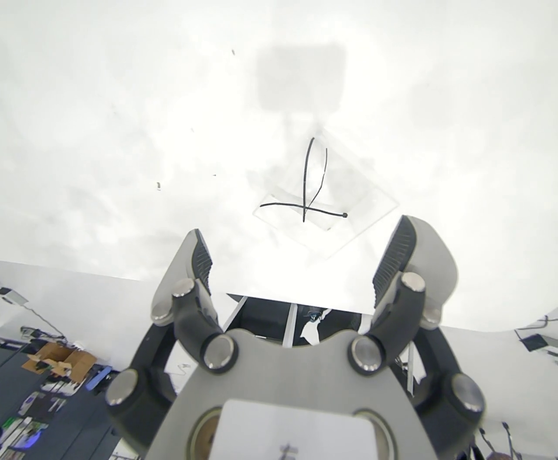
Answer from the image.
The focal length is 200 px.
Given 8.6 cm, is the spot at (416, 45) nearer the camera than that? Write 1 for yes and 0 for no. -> 0
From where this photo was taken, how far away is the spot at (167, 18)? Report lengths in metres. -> 0.141 m
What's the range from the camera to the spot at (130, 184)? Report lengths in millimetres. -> 236 mm
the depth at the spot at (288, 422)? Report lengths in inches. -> 1.8 in
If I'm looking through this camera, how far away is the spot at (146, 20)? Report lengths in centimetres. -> 14.3 cm
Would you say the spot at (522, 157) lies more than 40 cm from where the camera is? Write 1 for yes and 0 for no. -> 0
